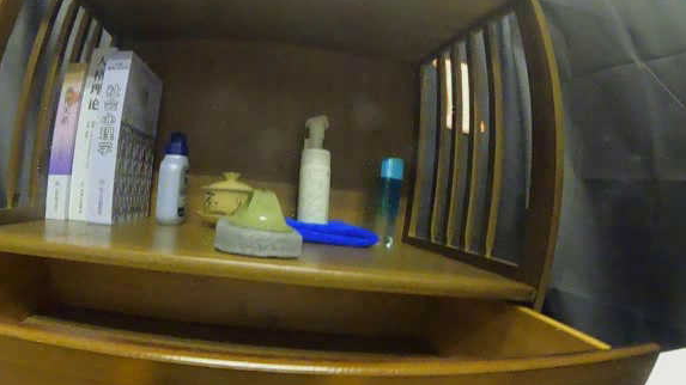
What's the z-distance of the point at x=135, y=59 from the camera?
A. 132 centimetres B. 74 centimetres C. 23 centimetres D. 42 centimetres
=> D.
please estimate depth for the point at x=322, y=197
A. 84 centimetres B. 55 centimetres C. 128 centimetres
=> B.
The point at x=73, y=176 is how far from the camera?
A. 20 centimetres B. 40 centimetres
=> B.
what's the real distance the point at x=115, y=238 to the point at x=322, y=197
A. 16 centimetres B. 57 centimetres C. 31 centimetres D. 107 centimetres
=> C.
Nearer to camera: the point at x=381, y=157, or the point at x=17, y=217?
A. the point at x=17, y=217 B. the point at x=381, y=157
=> A.
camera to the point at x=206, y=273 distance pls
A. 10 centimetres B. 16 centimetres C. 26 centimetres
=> C.
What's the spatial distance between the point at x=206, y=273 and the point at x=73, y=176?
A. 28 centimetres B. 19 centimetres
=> A.
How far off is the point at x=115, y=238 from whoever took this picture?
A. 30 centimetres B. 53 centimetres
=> A.
